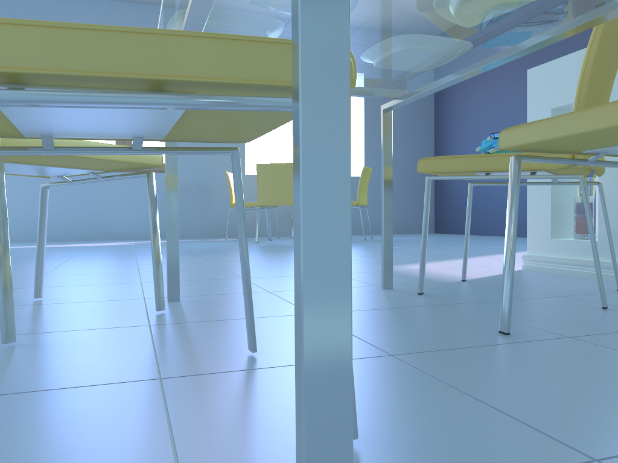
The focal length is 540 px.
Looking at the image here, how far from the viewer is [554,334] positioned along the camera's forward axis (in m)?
0.98

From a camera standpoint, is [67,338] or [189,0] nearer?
[189,0]

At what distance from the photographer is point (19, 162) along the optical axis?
1083mm

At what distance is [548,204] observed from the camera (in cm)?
204

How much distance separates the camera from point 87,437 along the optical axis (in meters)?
0.53

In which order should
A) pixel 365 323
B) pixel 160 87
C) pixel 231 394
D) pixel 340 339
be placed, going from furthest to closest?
pixel 365 323
pixel 231 394
pixel 160 87
pixel 340 339

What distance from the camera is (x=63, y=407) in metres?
0.62

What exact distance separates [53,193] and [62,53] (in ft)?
18.3

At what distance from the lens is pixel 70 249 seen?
3966 mm

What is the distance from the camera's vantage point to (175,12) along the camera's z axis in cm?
94

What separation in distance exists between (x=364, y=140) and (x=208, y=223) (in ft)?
7.05

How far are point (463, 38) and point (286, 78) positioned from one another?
0.74m

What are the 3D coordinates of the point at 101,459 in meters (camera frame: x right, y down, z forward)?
(-0.19, 0.21, 0.49)

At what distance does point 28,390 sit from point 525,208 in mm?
5249

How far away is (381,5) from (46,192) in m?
1.01

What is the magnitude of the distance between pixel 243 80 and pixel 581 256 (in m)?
1.77

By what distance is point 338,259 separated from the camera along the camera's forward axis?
1.04ft

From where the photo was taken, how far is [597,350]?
0.86 metres

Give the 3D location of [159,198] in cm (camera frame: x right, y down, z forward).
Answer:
(-161, -35, 577)

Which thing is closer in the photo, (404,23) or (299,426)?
(299,426)

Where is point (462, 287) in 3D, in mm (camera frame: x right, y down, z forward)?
(472, 171, 1643)

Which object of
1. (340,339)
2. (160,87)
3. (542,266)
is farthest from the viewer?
(542,266)

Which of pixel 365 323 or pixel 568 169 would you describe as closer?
pixel 365 323
